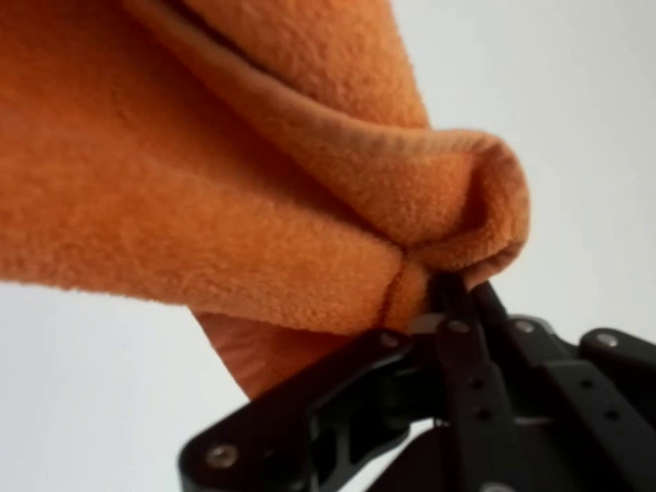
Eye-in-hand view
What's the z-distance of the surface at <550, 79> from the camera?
approx. 18.8 inches
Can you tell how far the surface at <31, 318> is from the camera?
approx. 16.5 inches
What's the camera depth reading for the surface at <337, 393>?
approx. 3.9 inches
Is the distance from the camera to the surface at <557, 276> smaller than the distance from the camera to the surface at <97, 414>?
no
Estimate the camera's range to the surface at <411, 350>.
approx. 4.7 inches
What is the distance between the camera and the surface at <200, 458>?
approx. 3.3 inches
